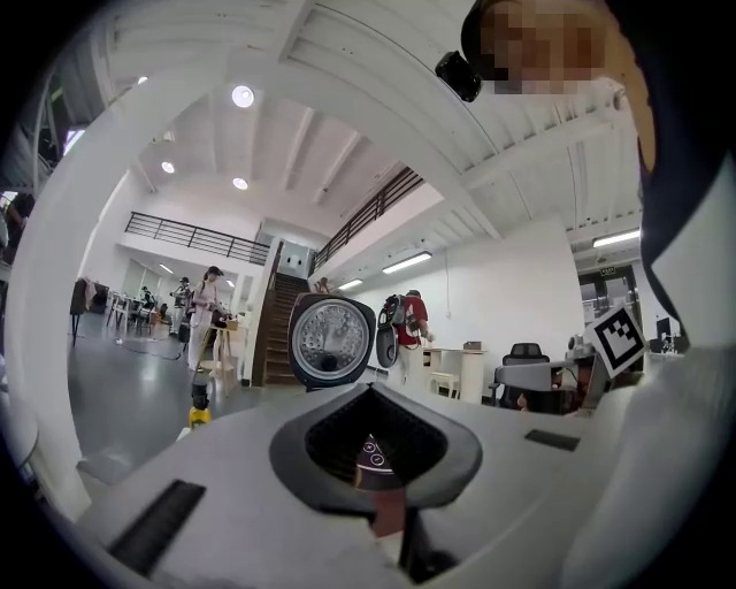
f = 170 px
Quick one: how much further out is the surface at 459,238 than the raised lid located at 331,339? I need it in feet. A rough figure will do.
7 feet

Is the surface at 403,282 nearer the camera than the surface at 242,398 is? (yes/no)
no

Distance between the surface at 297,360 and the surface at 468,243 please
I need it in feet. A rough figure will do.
10 feet

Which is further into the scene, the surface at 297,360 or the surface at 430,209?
the surface at 430,209

